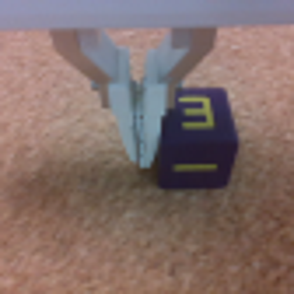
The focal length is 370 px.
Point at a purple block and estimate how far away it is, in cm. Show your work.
Position in the image: (197, 148)
Edges: (197, 89), (197, 187)
Span in the image = 187 - 89 = 98 px
True span: about 5.0 cm
Distance = focal length * true span / span in the image = 370 * 5.0 / 98 = 18.9 cm
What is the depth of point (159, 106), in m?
0.155
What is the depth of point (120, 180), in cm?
18.9
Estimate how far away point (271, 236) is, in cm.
16.7
